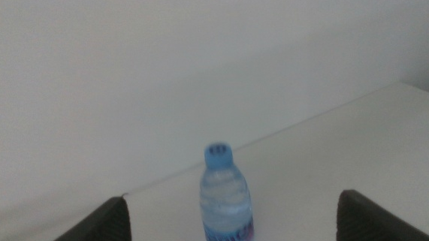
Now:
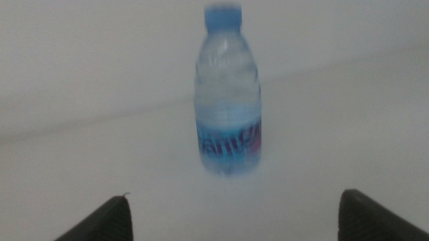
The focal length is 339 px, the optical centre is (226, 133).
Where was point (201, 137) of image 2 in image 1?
[208, 234]
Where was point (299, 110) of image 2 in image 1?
[283, 179]
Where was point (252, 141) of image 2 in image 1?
[246, 235]
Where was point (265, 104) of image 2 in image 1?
[256, 173]
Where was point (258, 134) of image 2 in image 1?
[251, 227]
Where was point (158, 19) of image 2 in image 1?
[162, 116]
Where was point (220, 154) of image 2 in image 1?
out of view
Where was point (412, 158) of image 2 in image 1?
hidden
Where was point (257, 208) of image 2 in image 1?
out of view
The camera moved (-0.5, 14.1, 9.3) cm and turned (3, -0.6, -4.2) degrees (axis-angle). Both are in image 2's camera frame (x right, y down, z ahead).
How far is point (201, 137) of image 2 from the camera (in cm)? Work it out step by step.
In image 1: (208, 234)
Lens distortion: small
Corrected for the turn = (208, 234) rotated by (-3, 0.6, 4.2) degrees = (203, 252)
Parallax in y = 252 - 137 = 115 px
Pixels from centre = 252 - 133 = 119 px
Depth = (focal length × move down - pixels from centre × move ahead) / parallax = (339 × 14.1 - 119 × 9.3) / 115 = (4779.9 - 1106.7) / 115 = 3673.2 / 115 = 31.9 cm
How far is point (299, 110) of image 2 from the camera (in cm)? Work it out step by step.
In image 1: (283, 179)
Lens distortion: small
Corrected for the turn = (283, 179) rotated by (-3, 0.6, 4.2) degrees = (283, 202)
Parallax in y = 202 - 110 = 92 px
Pixels from centre = 202 - 133 = 69 px
Depth = (focal length × move down - pixels from centre × move ahead) / parallax = (339 × 14.1 - 69 × 9.3) / 92 = (4779.9 - 641.7) / 92 = 4138.2 / 92 = 45.0 cm
